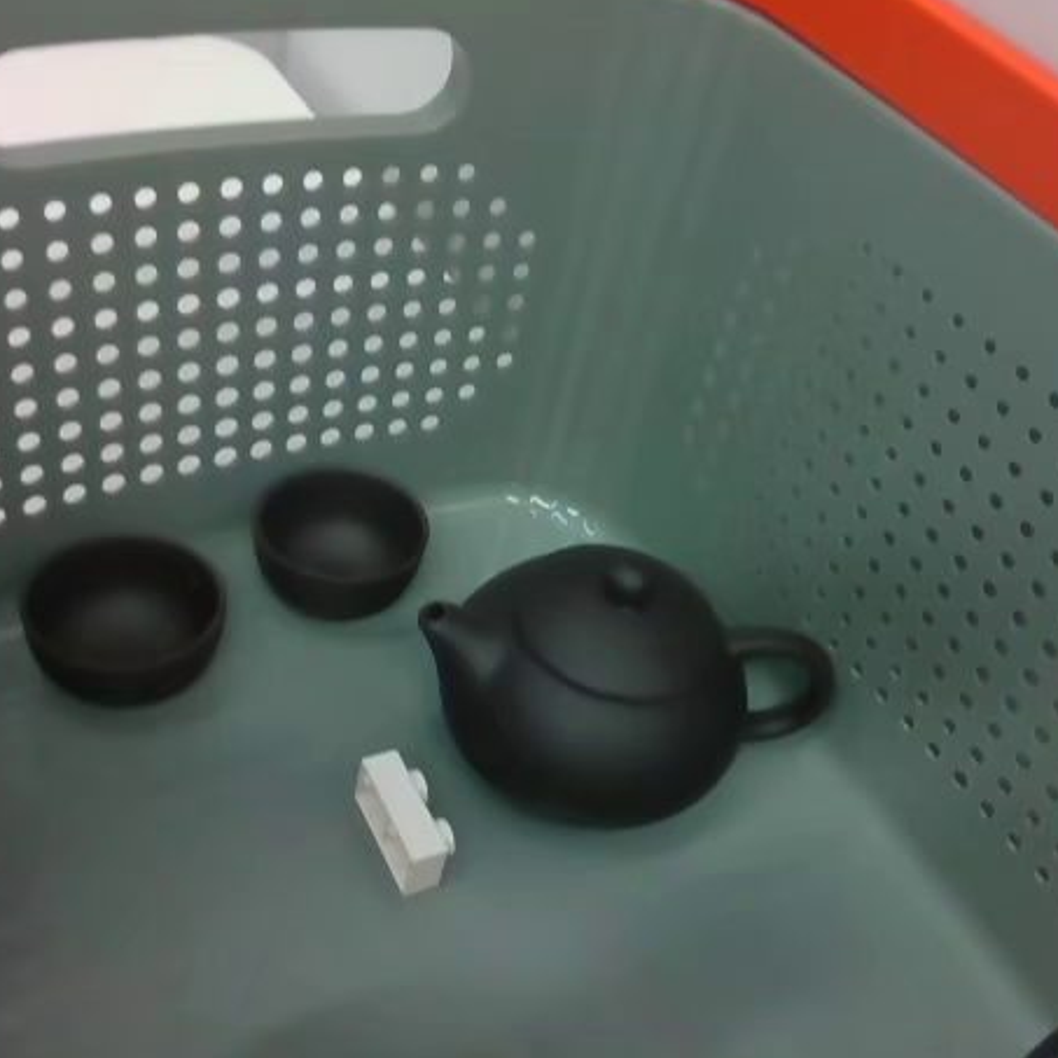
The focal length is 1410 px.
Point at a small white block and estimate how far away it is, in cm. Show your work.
Pixel: (407, 825)
Edge pixels: (374, 754), (438, 887)
Size in the image = sqrt((438 - 374)**2 + (887 - 754)**2) = 148 px
True size ~ 3.7 cm
Depth = focal length * true size / size in the image = 1410 * 3.7 / 148 = 35.2 cm
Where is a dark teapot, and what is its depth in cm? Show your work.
Pixel: (601, 715)
Edge pixels: (571, 547), (688, 804)
Size in the image = sqrt((688 - 571)**2 + (804 - 547)**2) = 282 px
True size ~ 7.6 cm
Depth = focal length * true size / size in the image = 1410 * 7.6 / 282 = 38.0 cm
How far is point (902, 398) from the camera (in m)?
0.36
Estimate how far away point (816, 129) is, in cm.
36.3
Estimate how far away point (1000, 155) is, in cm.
32.6
